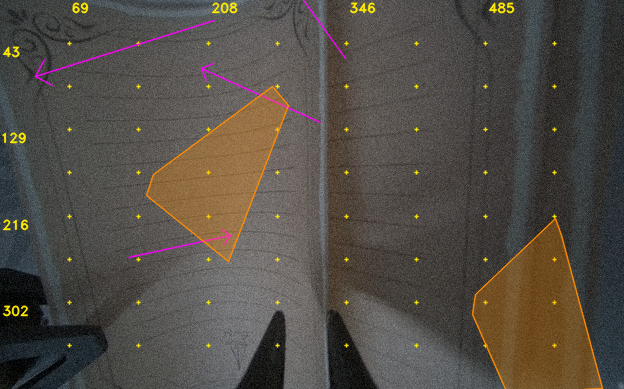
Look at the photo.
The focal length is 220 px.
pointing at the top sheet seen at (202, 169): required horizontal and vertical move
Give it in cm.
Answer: 6.4 centimetres left / 4.2 centimetres up
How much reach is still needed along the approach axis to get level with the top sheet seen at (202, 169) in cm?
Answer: 6.3 centimetres
